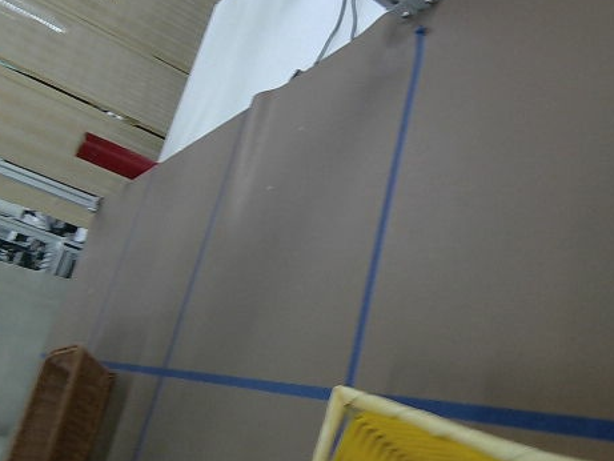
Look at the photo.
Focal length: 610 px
distance from camera to the spot at pixel (97,444)	919 mm
the spot at pixel (444,297) farther than the spot at pixel (386,404) by	85 mm
deeper of the spot at pixel (149,256) and the spot at pixel (55,203)	The spot at pixel (55,203)
3D dist the spot at pixel (386,404) to the spot at pixel (156,397)	530 mm
the spot at pixel (156,397) depth	805 mm
camera depth of the spot at pixel (433,281)	449 mm
distance between the spot at pixel (444,297) and the spot at pixel (433,281)	19 mm
